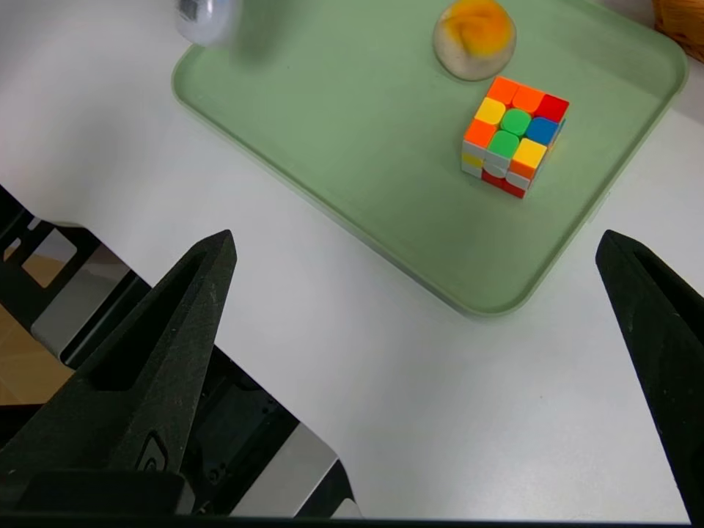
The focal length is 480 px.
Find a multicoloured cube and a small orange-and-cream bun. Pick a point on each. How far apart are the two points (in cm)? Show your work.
Multicoloured cube: pixel (518, 122), depth ≈ 32.8 cm
Small orange-and-cream bun: pixel (475, 30), depth ≈ 36.7 cm
Gap across the image ≈ 8.6 cm
Depth gap = 36.7 - 32.8 = 3.9 cm
Total distance = √(gap across the image² + depth gap²) = √(8.6² + 3.9²) = 9.4 cm
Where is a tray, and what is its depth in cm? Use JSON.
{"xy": [328, 90], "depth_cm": 42.3}
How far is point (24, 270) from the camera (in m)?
0.57
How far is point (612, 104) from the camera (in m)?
0.38
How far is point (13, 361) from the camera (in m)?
1.27
